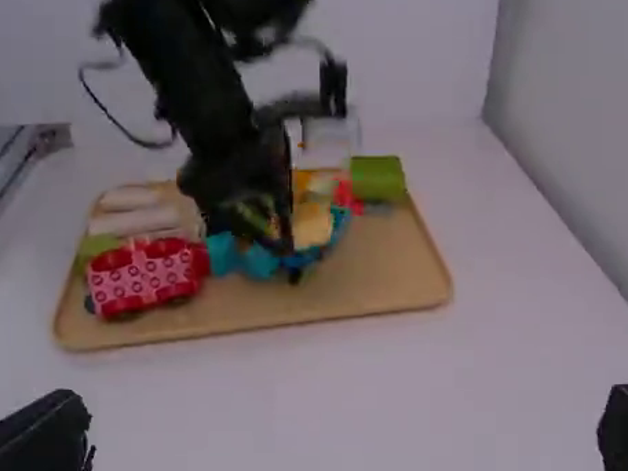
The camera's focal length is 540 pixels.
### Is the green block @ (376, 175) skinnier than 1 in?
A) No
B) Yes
A) No

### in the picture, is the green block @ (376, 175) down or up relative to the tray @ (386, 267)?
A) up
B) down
A) up

